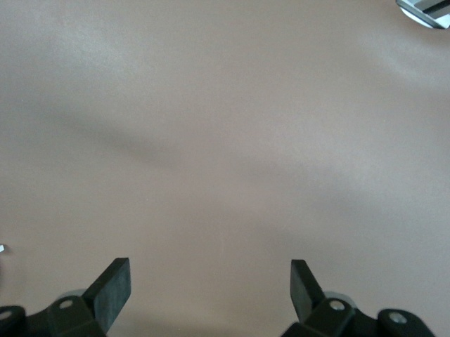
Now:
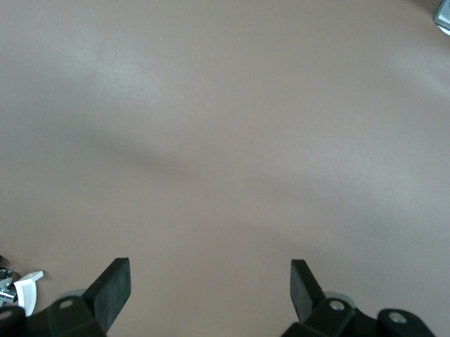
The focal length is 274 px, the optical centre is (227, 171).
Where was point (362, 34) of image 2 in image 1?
[329, 11]
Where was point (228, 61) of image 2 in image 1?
[196, 31]
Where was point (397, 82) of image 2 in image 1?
[360, 61]
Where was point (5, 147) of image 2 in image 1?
out of view
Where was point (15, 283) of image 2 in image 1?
out of view
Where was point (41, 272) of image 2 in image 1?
[1, 247]
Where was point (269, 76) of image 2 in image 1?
[237, 49]
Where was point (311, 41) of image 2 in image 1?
[280, 15]
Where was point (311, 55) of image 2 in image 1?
[279, 29]
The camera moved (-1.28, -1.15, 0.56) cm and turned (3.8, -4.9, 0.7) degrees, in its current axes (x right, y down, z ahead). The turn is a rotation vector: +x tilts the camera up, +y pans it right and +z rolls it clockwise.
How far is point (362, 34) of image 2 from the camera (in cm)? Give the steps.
Match in image 1: (329, 11)
Lens distortion: small
With the camera's turn undone = (329, 11) rotated by (-3.8, 4.9, -0.7) degrees = (350, 28)
Parallax in x = 350 - 362 = -12 px
Pixels from centre = 350 - 227 = 123 px
Depth = (focal length × move right - pixels from centre × move ahead) / parallax = (274 × (-1.28) - 123 × 0.56) / (-12) = (-350.72 - 68.88) / (-12) = -419.6 / (-12) = 35.0 cm
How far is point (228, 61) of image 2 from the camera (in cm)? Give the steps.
Match in image 1: (196, 31)
Lens distortion: small
With the camera's turn undone = (196, 31) rotated by (-3.8, 4.9, -0.7) degrees = (219, 54)
Parallax in x = 219 - 228 = -9 px, too small to triangulate
Estimated depth ≈ 35.4 cm
